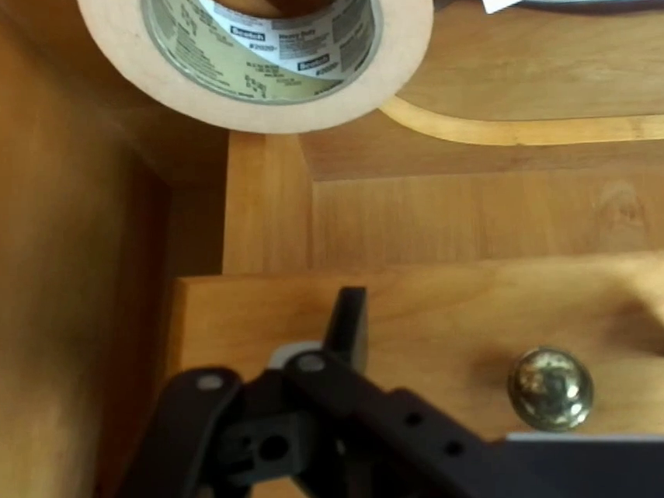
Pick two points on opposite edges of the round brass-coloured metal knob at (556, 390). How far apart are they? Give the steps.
Real size ~ 2.3 cm
Edges: (507, 383), (593, 396)
Size in pixels = sqrt((593 - 507)**2 + (396 - 383)**2) = 87 px
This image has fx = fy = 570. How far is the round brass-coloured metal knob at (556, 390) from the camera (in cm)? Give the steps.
Depth = focal length * real size / size in pixels = 570 * 2.3 / 87 = 15.1 cm
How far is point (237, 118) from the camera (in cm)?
24.1
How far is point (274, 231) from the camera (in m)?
0.277
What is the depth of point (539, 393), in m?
0.150
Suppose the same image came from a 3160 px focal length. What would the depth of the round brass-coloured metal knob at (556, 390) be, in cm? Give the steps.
Depth = focal length * real size / size in pixels = 3160 * 2.3 / 87 = 83.5 cm
